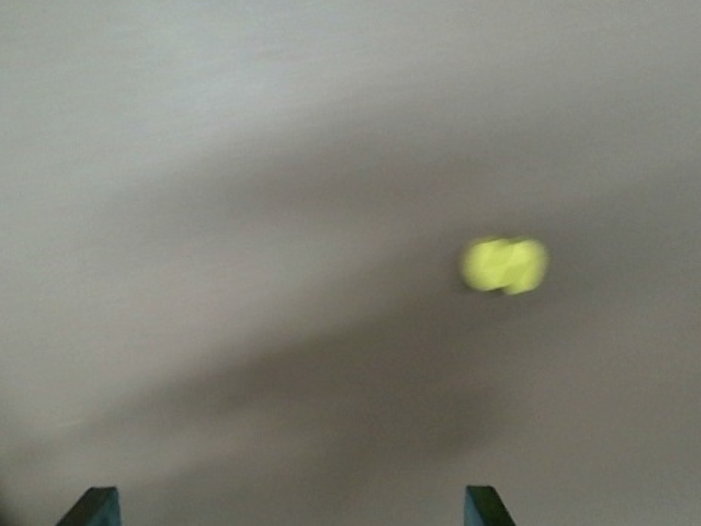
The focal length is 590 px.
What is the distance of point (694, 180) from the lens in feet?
0.745

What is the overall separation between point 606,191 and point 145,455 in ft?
0.689

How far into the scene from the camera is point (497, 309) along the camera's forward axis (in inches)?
9.16

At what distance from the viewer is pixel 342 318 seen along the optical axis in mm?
228

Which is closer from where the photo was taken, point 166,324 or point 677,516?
point 166,324

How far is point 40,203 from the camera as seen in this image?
8.23 inches

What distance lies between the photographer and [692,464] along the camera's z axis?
0.256 metres

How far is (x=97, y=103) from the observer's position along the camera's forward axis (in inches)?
7.99

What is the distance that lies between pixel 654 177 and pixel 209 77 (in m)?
0.169

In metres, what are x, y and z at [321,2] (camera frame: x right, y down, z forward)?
(-0.010, -0.089, 0.201)

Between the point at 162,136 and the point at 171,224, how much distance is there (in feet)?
0.104

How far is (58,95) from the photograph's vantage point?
201 mm

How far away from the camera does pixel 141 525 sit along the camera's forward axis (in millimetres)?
242

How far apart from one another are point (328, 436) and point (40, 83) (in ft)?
0.560

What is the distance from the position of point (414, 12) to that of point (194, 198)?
102mm

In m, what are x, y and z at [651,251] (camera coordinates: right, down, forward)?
(0.118, -0.004, 0.232)

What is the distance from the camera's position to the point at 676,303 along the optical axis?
238mm

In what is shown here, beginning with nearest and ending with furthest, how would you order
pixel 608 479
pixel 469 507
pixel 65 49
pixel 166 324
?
pixel 469 507 → pixel 65 49 → pixel 166 324 → pixel 608 479

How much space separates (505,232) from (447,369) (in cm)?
5.9

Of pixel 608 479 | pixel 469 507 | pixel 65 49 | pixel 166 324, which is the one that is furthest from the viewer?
pixel 608 479

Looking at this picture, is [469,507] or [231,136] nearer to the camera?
[469,507]

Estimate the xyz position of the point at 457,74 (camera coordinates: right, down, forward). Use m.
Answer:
(0.038, -0.067, 0.211)
